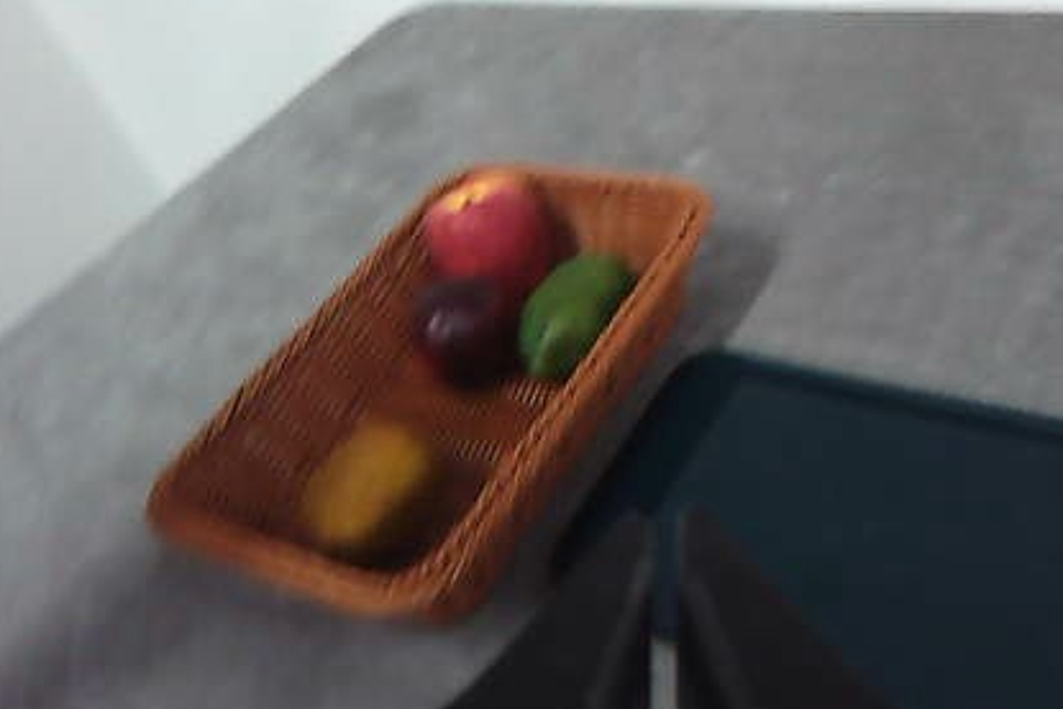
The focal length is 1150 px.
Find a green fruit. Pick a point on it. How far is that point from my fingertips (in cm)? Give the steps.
Where the fingertips would meet: pixel (667, 550), depth ≈ 12.3 cm
Green fruit: pixel (572, 310), depth ≈ 58.6 cm
Forward = object depth - fingertip depth = 58.6 - 12.3 = 46.3 cm
Right of the fingertips ≈ -4.5 cm
Down from the fingertips ≈ -1.0 cm
Straight-line distance = sqrt(forward^2 + right^2 + down^2) = sqrt(46.3^2 + (-4.5)^2 + (-1.0)^2) = 46.5 cm
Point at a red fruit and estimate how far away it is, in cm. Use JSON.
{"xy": [487, 226], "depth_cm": 63.8}
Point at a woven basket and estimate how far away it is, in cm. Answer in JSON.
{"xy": [605, 359], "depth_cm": 55.0}
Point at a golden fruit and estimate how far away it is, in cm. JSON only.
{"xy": [370, 487], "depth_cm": 52.6}
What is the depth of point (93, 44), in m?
1.380
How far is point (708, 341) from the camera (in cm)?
63.0
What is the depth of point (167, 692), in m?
0.546
